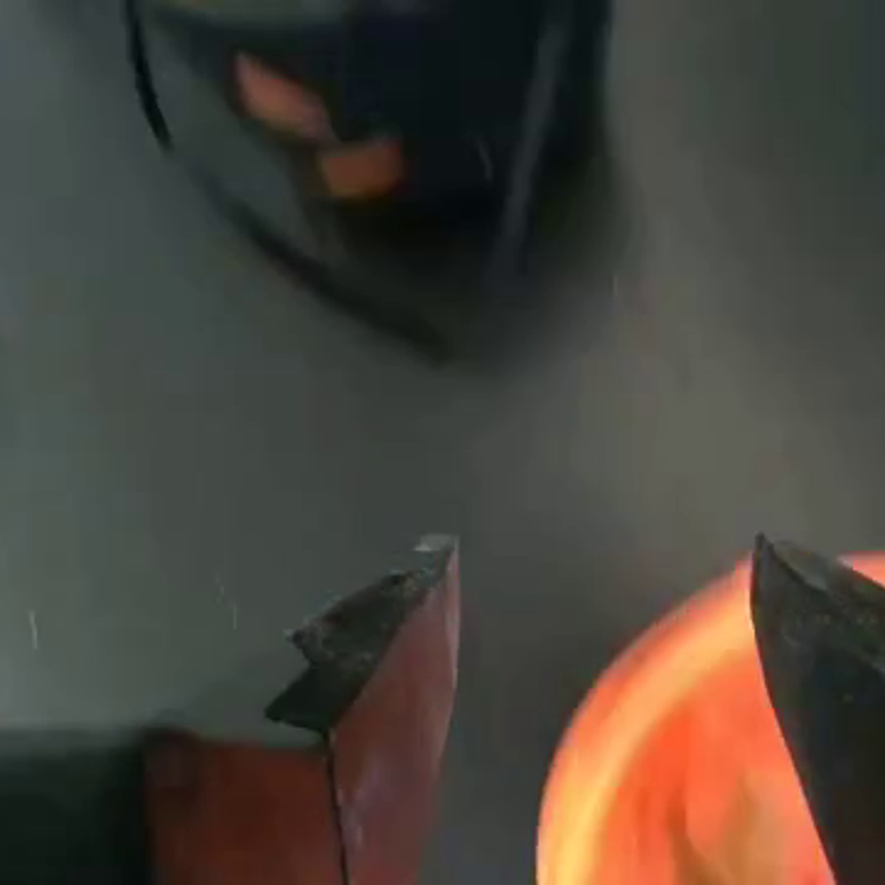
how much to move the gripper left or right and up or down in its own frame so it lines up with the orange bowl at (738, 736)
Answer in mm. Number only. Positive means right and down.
(+55, +124)
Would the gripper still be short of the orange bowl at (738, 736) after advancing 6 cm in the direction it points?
yes
